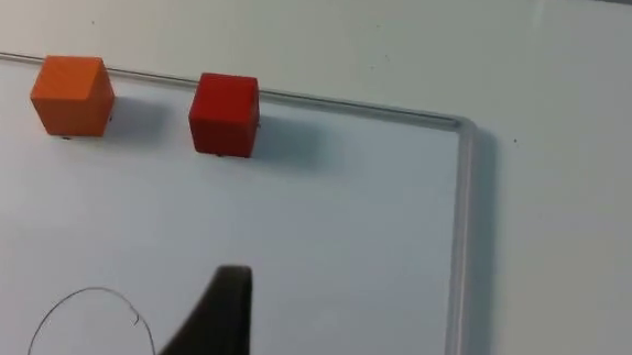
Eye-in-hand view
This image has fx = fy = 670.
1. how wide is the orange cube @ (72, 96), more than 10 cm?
No.
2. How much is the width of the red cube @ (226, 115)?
6.0 cm.
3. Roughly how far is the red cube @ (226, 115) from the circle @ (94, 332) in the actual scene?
18.9 cm.
